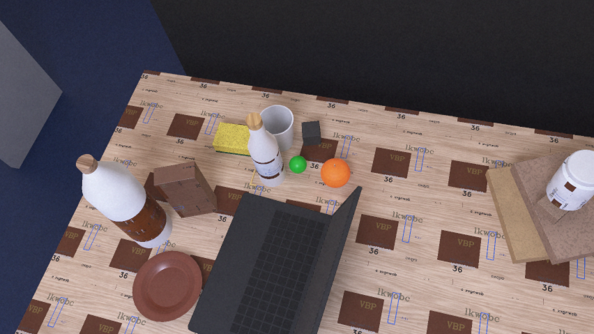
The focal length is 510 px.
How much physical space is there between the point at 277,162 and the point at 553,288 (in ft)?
1.93

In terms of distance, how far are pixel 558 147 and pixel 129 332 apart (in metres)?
0.98

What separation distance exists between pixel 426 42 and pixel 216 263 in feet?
2.29

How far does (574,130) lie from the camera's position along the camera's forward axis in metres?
1.33

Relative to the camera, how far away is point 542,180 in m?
1.00

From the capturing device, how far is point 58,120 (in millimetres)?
2362

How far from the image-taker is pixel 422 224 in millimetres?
1051

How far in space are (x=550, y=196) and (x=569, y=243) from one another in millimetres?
94

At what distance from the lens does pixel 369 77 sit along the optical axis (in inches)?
53.68

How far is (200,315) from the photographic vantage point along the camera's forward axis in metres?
1.00

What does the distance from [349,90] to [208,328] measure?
76.8cm

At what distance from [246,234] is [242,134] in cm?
23.5

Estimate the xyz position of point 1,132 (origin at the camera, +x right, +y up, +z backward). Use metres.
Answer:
(-1.230, 0.145, -2.122)

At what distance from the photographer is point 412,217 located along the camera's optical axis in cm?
106.0

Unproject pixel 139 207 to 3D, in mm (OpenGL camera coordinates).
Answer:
(-297, -76, -959)

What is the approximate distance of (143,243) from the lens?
1.07 m

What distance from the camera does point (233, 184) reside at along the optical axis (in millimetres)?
1146

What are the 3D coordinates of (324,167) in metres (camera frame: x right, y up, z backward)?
(0.059, 0.000, -1.081)
